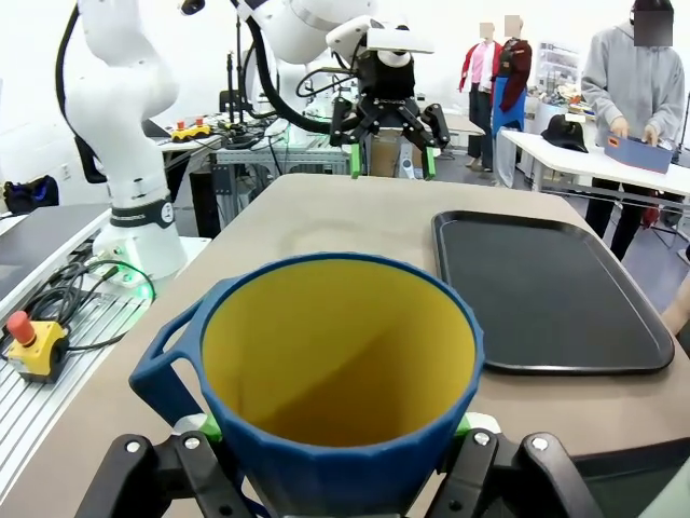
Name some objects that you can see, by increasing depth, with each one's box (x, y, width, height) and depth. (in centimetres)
- black tray: [432, 212, 243, 164]; 40.2 cm
- black cap: [541, 114, 48, 39]; 123.3 cm
- black backpack: [3, 176, 56, 39]; 189.6 cm
- mannequin: [493, 15, 40, 123]; 281.3 cm
- mannequin: [459, 23, 42, 149]; 348.4 cm

